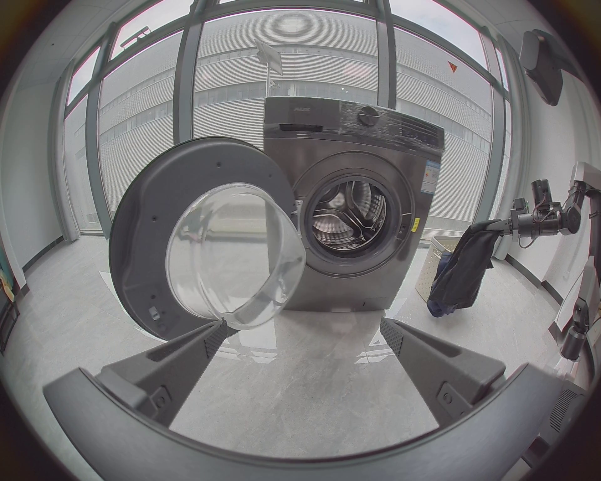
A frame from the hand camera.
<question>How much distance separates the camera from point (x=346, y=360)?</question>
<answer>About 53 cm</answer>
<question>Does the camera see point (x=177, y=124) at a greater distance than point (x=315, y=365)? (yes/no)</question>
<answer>Yes</answer>
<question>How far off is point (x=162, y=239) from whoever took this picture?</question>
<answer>About 19 cm</answer>
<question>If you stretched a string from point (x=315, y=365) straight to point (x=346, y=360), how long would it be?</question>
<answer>About 12 cm</answer>
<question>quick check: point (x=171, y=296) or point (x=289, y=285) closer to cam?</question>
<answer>Point (x=171, y=296)</answer>
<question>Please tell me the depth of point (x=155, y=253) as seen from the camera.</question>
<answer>About 19 cm</answer>
